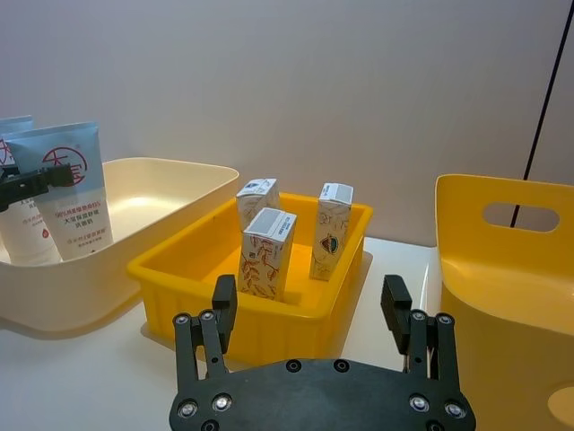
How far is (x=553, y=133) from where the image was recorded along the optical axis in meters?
0.407

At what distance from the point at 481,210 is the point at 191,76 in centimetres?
45.6

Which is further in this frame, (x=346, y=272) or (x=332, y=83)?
(x=332, y=83)

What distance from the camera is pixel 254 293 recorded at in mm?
308

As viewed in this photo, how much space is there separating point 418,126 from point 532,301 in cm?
24.4

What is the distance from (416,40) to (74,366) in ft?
1.614

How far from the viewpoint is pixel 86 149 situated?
1.129ft

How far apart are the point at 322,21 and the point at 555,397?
0.449 metres

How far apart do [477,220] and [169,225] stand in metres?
0.366

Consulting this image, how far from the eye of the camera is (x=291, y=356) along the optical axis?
0.885ft

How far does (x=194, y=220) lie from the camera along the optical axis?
0.432 meters

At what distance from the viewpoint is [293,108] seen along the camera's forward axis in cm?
50.7

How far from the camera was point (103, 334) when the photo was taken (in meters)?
0.322

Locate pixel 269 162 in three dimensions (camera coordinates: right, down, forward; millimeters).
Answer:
(-30, -84, 553)

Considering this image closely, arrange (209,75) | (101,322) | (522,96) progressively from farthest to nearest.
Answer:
(209,75) → (522,96) → (101,322)

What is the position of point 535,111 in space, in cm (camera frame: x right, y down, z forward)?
(28.8, -12.1, 40.6)

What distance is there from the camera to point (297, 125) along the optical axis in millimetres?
514

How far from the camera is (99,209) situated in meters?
0.371

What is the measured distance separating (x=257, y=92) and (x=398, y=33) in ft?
0.675

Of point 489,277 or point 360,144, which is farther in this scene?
point 360,144

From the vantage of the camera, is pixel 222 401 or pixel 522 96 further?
pixel 522 96

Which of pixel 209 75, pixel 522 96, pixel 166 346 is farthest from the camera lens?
pixel 209 75

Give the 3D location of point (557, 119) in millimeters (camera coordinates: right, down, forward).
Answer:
(310, -110, 402)
